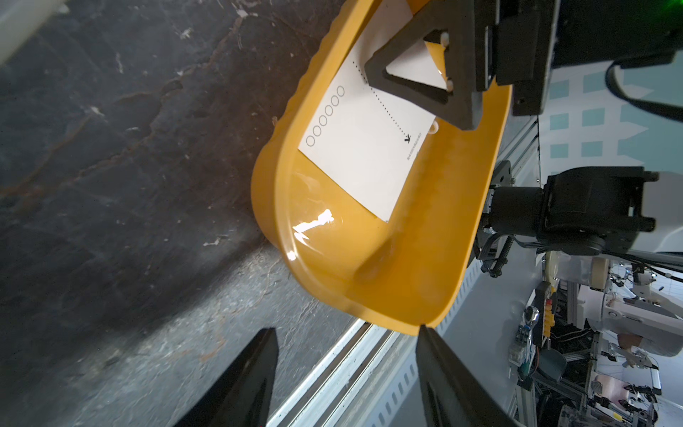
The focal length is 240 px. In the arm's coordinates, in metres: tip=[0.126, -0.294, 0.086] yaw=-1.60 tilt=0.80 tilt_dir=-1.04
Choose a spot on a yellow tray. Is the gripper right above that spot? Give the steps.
Yellow tray: at (385, 272)
Going straight down, the gripper lands at: (269, 286)
Offset right in the image ≈ 0.096 m
Offset up in the image ≈ -0.009 m, ignoring height (the point only appears above the landing spot because of the viewpoint)
Image right, in the arm's axes = (cos(yaw), sin(yaw)) = (cos(-1.60), sin(-1.60)) = (-0.029, -1.000)
Image up, in the arm's axes = (-sin(yaw), cos(yaw)) = (1.000, -0.029)
Move = offset right × image right + offset up × image up = 0.096 × (-0.029, -1.000) + (-0.009) × (1.000, -0.029) = (-0.012, -0.096) m
Goal = tip + move = (0.126, -0.294) + (-0.012, -0.096) = (0.114, -0.390) m
Distance to move = √((-0.012)² + (-0.096)²) = 0.097 m
Lined up (within 0.02 m)? 0.097 ≥ 0.02, so no
